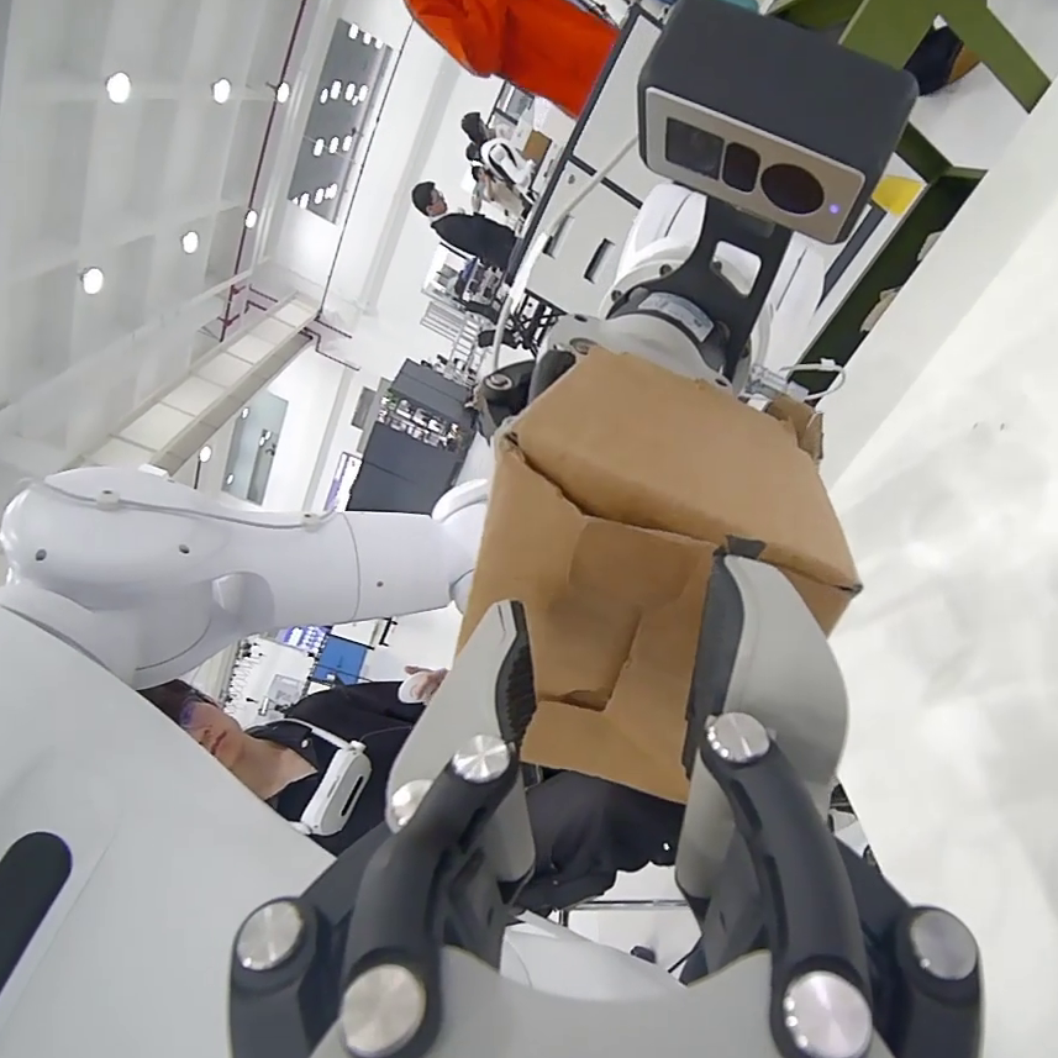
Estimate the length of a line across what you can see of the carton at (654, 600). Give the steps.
Actual span ≈ 12.2 cm
Opposite edges: (609, 778), (710, 384)
Span in pixels = √((710 - 609)² + (778 - 384)²) = 407 px
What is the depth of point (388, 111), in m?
5.135
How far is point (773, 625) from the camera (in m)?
0.096
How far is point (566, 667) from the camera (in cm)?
15.1
